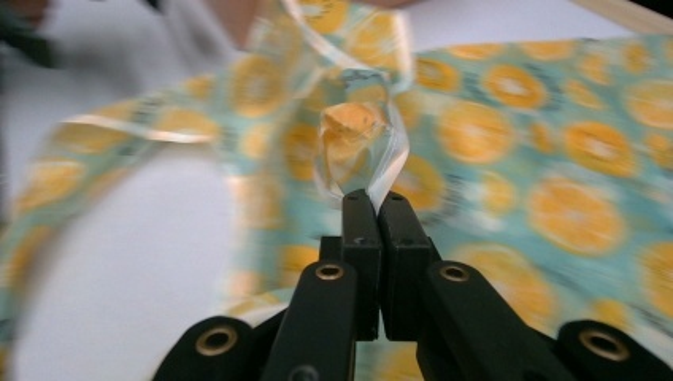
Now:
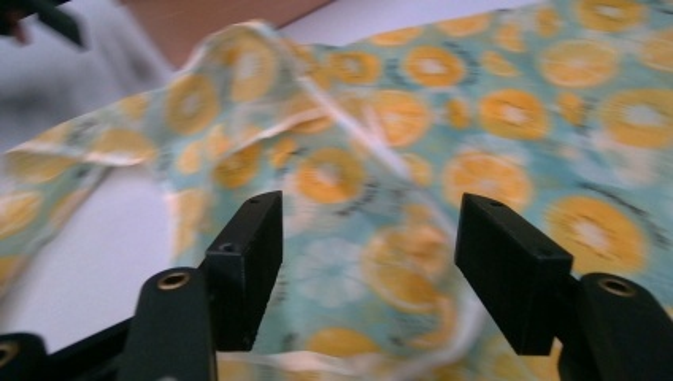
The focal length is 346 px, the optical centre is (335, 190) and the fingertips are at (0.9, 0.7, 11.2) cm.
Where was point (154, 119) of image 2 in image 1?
[219, 99]
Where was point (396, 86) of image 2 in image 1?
[477, 100]
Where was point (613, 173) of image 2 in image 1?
out of view
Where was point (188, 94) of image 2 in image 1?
[253, 76]
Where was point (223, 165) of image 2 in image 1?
[291, 154]
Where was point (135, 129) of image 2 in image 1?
[201, 109]
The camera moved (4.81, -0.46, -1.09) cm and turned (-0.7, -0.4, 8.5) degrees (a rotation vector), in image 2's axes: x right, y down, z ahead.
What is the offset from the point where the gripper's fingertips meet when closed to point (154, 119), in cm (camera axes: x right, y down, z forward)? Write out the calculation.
In image 1: (219, 99)
Lens distortion: small
With the camera's turn undone = (219, 99) rotated by (0.7, 0.4, -8.5) degrees = (209, 113)
Shift in x = 209 - 154 = 55 px
Pixels from centre = 209 - 335 = -126 px
Depth = (focal length * move right - pixels from centre * move ahead) / shift = (346 * 4.81 - (-126) * (-1.09)) / 55 = (1664.26 - 137.34) / 55 = 1526.92 / 55 = 27.8 cm
Right of the camera = (x - centre x) * depth / focal length = (154 - 335) * 27.8 / 346 = -14.5 cm
Down from the camera = (y - centre y) * depth / focal length = (119 - 190) * 27.8 / 346 = -5.7 cm
Offset = (right, down, depth) - fingertips = (-14.5, -5.7, 27.8) - (0.9, 0.7, 11.2) = (-15.4, -6.4, 16.6) cm
Between the fingers? no
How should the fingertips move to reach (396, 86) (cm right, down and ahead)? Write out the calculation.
In image 1: (477, 100)
Lens distortion: small
With the camera's turn undone = (477, 100) rotated by (0.7, 0.4, -8.5) degrees = (465, 75)
Shift in x = 465 - 396 = 69 px
Pixels from centre = 465 - 335 = 130 px
Depth = (focal length * move right - pixels from centre * move ahead) / shift = (346 * 4.81 - 130 * (-1.09)) / 69 = (1664.26 - (-141.7)) / 69 = 1805.96 / 69 = 26.2 cm
Right of the camera = (x - centre x) * depth / focal length = (396 - 335) * 26.2 / 346 = 4.6 cm
Down from the camera = (y - centre y) * depth / focal length = (86 - 190) * 26.2 / 346 = -7.9 cm
Offset = (right, down, depth) - fingertips = (4.6, -7.9, 26.2) - (0.9, 0.7, 11.2) = (3.7, -8.6, 15.0) cm
Between the fingers? no
